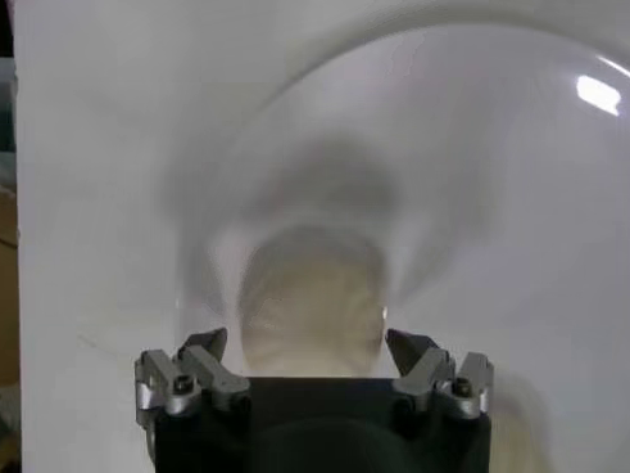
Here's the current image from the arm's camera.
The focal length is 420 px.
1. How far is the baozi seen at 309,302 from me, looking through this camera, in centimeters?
24.2 cm or so.
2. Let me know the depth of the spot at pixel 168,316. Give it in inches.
9.5 in, roughly.
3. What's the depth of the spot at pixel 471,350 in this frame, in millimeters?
Roughly 248 mm from the viewpoint.
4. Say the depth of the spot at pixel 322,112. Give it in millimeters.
Roughly 231 mm from the viewpoint.
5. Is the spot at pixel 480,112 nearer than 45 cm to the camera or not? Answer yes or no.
yes
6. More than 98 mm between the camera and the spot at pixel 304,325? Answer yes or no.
yes
